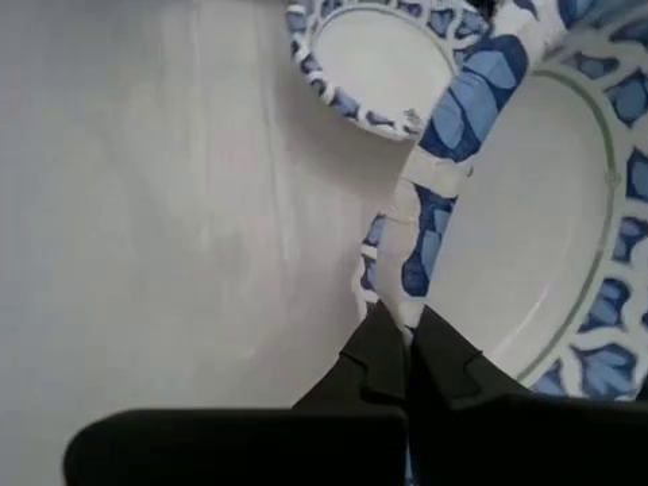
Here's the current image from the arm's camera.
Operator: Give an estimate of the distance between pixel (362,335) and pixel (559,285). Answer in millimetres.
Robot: Around 146 mm.
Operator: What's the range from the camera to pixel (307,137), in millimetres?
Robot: Maybe 337 mm.
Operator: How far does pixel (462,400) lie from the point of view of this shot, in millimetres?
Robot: 59 mm or so.
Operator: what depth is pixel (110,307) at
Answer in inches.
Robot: 10.1 in from the camera.
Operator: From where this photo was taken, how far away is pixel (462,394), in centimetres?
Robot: About 6.0 cm.
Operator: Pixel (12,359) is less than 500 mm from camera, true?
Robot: yes
